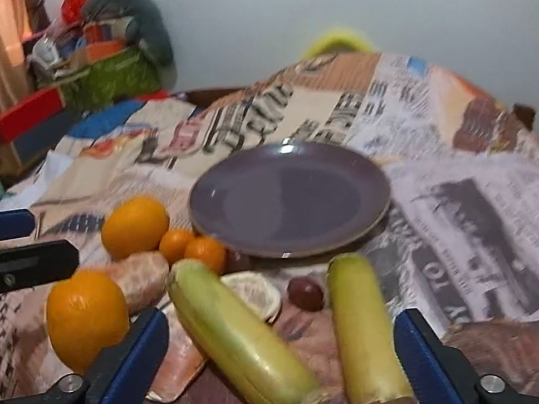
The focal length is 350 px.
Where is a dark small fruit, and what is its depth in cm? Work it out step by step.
Location: (303, 290)
Opposite edges: (287, 294), (323, 294)
Span in the image = 323 − 287 = 36 px
Physical span ≈ 2.5 cm
Depth = focal length × physical span / span in the image = 350 × 2.5 / 36 = 24.3 cm
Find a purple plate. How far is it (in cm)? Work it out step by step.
Location: (275, 200)
Opposite edges: (189, 208), (390, 191)
Span in the image = √((390 − 189)² + (208 − 191)²) = 202 px
Physical span ≈ 18.9 cm
Depth = focal length × physical span / span in the image = 350 × 18.9 / 202 = 32.7 cm
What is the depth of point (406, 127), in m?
0.48
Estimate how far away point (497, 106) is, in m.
0.55
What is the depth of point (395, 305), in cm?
22.3
